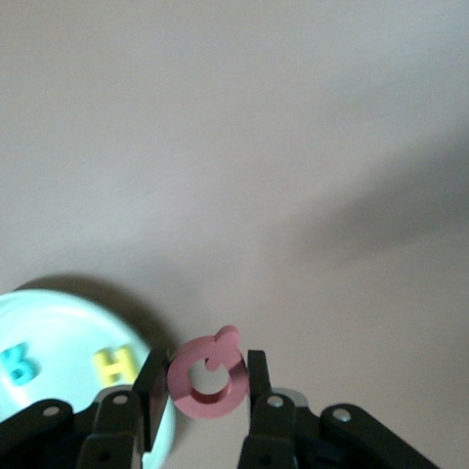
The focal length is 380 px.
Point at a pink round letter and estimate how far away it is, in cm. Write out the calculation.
Location: (218, 349)
Edges: (198, 338), (215, 417)
Size in pixels = √((215 - 198)² + (417 - 338)²) = 81 px
Physical size ≈ 3.2 cm
Depth = focal length × physical size / size in pixels = 380 × 3.2 / 81 = 15.0 cm
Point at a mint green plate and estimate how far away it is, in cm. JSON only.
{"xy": [59, 327], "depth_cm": 31.5}
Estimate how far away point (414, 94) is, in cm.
24.7
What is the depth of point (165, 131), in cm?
27.5
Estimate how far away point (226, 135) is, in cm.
27.0
